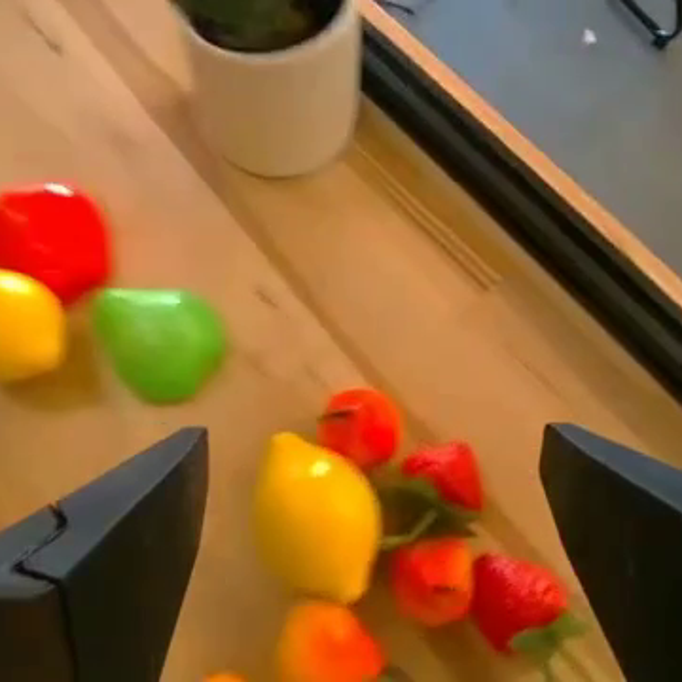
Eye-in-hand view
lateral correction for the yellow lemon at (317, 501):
left
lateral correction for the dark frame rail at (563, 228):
right
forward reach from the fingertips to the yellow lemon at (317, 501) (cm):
8
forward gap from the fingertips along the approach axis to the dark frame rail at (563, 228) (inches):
7
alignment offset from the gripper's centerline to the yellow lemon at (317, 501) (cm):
left 1, down 7
